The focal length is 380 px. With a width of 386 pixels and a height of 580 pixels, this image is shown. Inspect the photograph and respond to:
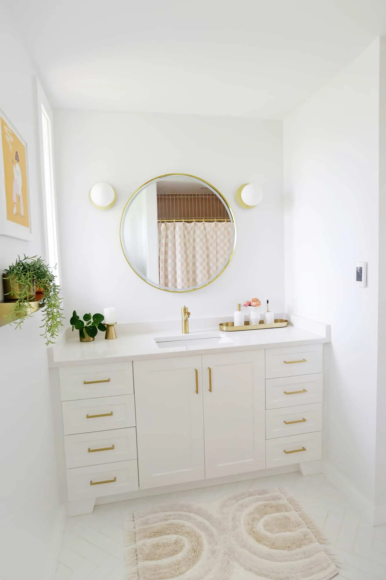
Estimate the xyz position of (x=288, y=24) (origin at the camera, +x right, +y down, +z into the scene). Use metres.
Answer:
(0.42, -1.16, 1.65)

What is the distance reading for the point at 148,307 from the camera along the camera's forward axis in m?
2.71

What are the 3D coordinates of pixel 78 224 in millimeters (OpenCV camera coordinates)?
(-775, -439, 2562)

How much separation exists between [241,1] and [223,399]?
6.38 feet

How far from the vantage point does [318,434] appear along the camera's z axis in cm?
241

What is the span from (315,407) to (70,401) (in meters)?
1.48

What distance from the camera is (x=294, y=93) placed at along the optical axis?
7.80ft

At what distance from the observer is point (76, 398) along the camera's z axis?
2.08 metres

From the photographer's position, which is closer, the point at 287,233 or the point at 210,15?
the point at 210,15

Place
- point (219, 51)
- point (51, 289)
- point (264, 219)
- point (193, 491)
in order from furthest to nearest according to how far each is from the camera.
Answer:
point (264, 219)
point (193, 491)
point (219, 51)
point (51, 289)

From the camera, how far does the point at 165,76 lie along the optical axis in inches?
82.0

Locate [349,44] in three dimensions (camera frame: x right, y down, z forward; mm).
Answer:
(758, -1189, 1841)

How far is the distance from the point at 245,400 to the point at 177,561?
0.88m

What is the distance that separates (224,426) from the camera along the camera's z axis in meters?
2.27

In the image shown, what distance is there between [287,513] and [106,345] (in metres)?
1.40

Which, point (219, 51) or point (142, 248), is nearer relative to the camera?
point (219, 51)

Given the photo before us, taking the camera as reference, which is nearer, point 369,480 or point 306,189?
point 369,480

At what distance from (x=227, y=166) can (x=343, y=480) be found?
7.16 feet

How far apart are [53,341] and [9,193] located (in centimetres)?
94

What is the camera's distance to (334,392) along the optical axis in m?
2.33

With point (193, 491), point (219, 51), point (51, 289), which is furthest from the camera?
point (193, 491)

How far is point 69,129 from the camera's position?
250 centimetres

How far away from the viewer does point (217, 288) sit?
280 cm
